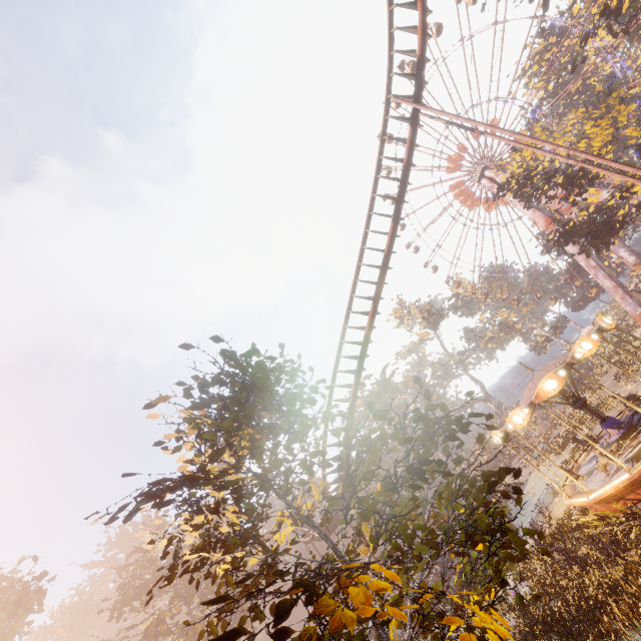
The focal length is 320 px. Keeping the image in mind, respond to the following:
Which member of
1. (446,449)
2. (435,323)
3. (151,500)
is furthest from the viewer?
(435,323)

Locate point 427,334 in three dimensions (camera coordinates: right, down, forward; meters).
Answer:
(23.23, 2.95, 69.81)

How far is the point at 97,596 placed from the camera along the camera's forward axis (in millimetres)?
54094

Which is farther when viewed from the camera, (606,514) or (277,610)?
(606,514)

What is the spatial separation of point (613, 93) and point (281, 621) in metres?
36.1

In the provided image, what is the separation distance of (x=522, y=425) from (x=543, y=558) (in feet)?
25.3

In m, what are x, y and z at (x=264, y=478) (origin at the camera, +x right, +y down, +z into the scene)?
(-0.92, 2.61, 5.31)

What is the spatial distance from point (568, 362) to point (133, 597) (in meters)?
36.9

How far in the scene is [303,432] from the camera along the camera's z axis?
4727 millimetres

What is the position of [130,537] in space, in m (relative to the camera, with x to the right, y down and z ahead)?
(-40.60, 46.39, 68.56)

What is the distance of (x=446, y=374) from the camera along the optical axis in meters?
59.9

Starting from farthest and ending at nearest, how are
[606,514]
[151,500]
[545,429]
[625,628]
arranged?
1. [545,429]
2. [606,514]
3. [625,628]
4. [151,500]

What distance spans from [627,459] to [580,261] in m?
37.2

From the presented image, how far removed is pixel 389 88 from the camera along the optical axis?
49.5 feet

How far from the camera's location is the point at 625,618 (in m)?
6.68

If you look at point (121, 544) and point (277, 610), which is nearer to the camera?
point (277, 610)

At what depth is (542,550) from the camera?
10.4 feet

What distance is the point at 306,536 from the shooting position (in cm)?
3184

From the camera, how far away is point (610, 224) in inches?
1006

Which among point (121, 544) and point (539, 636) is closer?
point (539, 636)

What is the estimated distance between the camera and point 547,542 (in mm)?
16016

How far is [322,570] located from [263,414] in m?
2.80

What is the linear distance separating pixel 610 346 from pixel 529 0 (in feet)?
119
